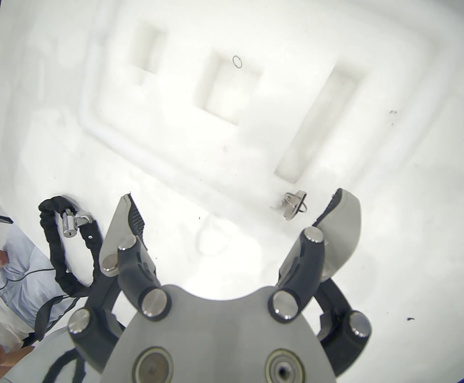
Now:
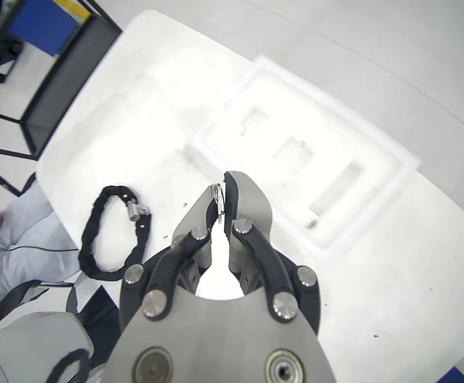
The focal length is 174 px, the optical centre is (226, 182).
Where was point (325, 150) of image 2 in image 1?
[280, 58]
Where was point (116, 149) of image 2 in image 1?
[39, 155]
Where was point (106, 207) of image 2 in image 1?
[58, 222]
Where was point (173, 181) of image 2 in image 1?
[101, 176]
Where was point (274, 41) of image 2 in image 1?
out of view
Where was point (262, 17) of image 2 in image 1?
out of view
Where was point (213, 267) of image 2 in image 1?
[180, 271]
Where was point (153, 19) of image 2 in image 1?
out of view
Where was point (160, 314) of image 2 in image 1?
on the gripper
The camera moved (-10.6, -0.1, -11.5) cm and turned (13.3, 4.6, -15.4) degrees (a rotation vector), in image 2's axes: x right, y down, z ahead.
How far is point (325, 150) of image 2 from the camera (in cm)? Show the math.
Same point in image 1: (280, 58)
Lens distortion: small
Without the rotation = (280, 58) rotated by (-13.3, -4.6, 15.4) degrees = (282, 127)
Parallax in x = 282 − 325 = -43 px
Pixels from centre = 282 − 226 = 56 px
Depth = (focal length × move right − pixels from centre × move ahead) ÷ parallax = (174 × (-10.6) − 56 × (-11.5)) ÷ (-43) = (-1844.4 − (-644)) ÷ (-43) = -1200.4 ÷ (-43) = 27.9 cm
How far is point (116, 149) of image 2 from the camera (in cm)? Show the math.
Same point in image 1: (39, 155)
Lens distortion: too large to triangulate
Depth by eye ≈ 41.8 cm
